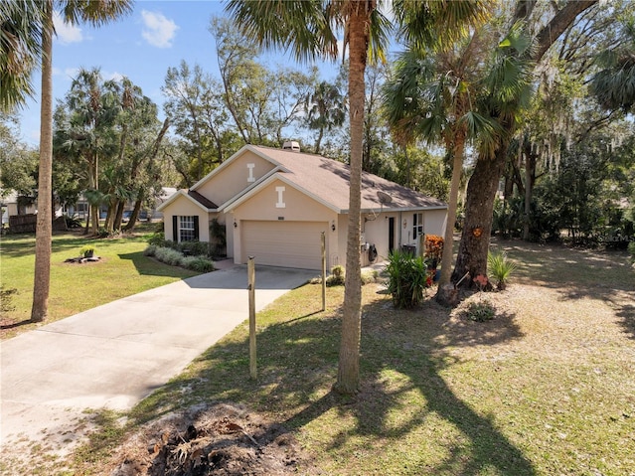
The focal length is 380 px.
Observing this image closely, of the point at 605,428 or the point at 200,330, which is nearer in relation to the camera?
the point at 605,428

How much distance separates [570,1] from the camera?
9.92 metres

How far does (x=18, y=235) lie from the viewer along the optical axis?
29.4 m

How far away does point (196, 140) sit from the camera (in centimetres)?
3373

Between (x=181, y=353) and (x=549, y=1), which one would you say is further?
(x=549, y=1)

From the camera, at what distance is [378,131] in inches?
1251

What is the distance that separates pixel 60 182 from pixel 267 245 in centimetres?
2642

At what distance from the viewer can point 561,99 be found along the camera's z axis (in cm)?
1296

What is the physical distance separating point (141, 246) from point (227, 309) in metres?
14.8

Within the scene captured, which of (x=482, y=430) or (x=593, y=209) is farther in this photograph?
(x=593, y=209)

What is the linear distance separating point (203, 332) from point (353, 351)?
4.16 metres

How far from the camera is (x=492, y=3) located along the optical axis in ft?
19.0

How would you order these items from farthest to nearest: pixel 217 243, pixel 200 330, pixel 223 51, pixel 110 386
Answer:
1. pixel 223 51
2. pixel 217 243
3. pixel 200 330
4. pixel 110 386

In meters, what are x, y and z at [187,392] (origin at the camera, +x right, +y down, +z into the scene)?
(-1.86, 2.20, 5.49)

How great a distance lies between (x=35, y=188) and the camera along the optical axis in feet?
111

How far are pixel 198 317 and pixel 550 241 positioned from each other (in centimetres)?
2172

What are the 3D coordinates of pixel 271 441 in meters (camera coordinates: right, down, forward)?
(-0.51, 2.25, 4.25)

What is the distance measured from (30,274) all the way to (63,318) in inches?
283

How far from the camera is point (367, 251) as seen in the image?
51.9ft

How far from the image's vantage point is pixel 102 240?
24954mm

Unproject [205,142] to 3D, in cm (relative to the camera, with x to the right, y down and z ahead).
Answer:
(-1013, -861, 3470)

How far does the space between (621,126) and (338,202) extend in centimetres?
1871

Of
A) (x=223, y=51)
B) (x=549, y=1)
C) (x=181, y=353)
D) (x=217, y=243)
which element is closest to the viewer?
(x=181, y=353)
